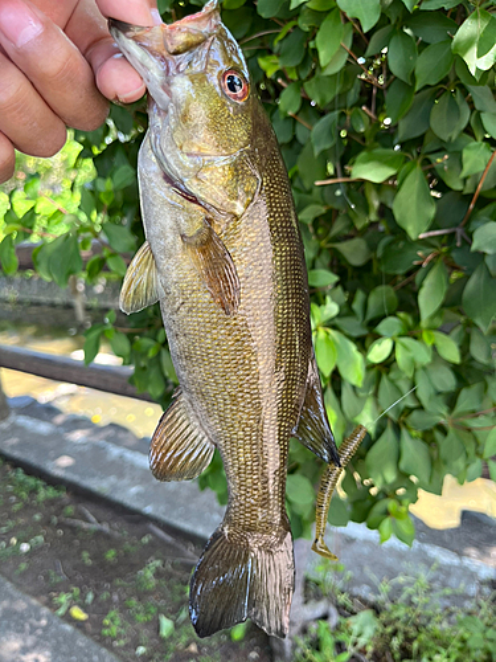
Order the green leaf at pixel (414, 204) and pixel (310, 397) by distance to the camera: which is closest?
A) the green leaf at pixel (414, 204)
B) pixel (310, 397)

B) pixel (310, 397)

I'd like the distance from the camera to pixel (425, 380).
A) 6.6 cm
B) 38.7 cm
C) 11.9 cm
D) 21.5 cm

B) 38.7 cm

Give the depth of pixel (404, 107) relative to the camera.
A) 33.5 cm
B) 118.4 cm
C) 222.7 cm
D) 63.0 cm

A) 33.5 cm

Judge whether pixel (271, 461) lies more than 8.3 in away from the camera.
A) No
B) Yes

B) Yes

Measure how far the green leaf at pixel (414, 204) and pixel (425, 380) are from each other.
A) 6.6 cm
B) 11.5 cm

B) 11.5 cm

